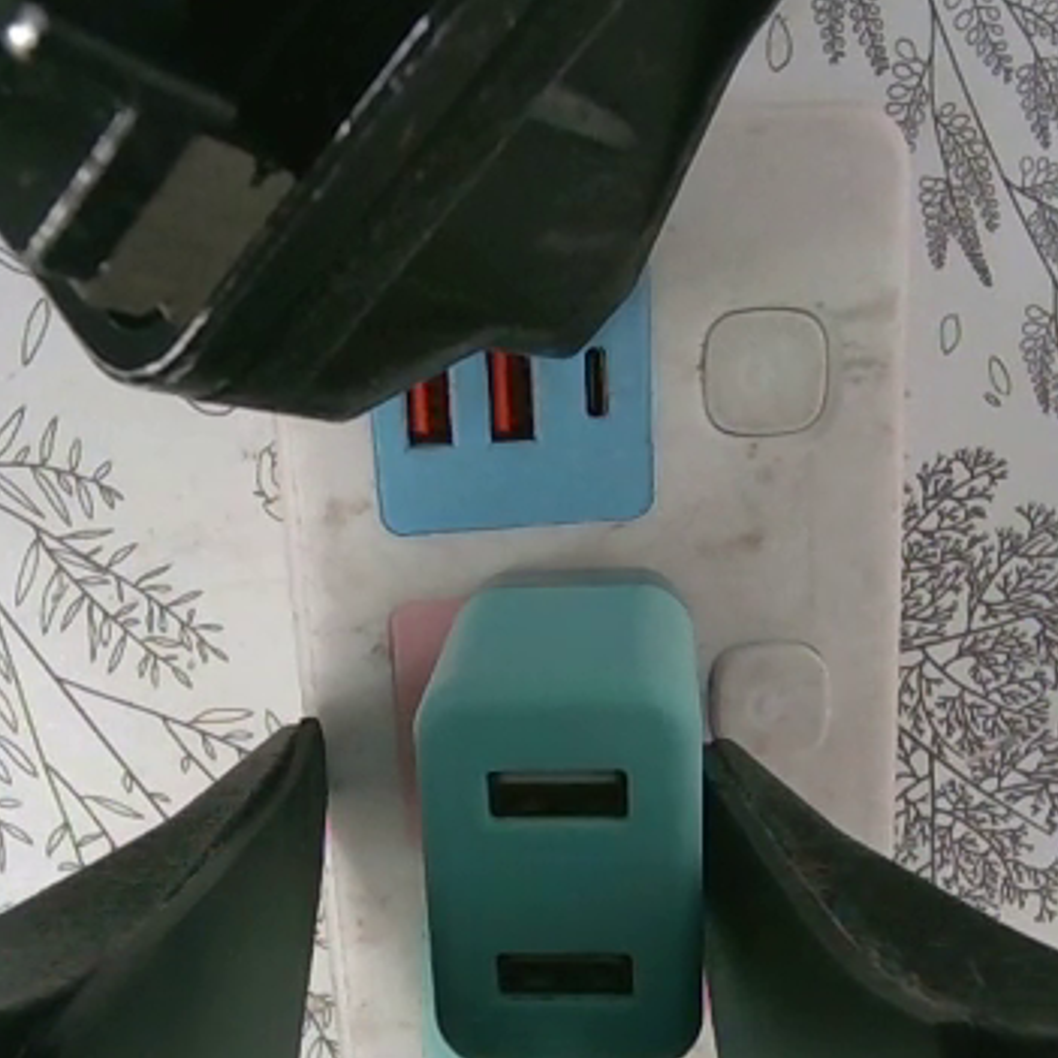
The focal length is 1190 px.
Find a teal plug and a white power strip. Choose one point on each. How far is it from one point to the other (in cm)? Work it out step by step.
Teal plug: pixel (559, 854), depth ≈ 11.7 cm
White power strip: pixel (821, 583), depth ≈ 15.1 cm
Offset across the image ≈ 4.4 cm
Depth offset = 15.1 − 11.7 = 3.4 cm
Straight-line distance = √(offset across the image² + depth offset²) = √(4.4² + 3.4²) = 5.6 cm
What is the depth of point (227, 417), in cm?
16.9
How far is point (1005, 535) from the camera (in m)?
0.18
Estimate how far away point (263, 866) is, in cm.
10.8
